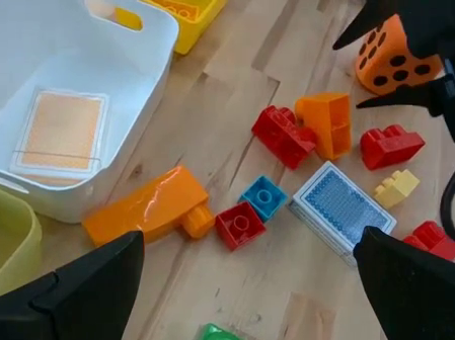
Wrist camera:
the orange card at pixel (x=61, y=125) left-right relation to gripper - Left.
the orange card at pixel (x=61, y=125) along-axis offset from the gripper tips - 18.6 centimetres.
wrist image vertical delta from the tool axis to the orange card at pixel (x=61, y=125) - Up 0.7 centimetres.
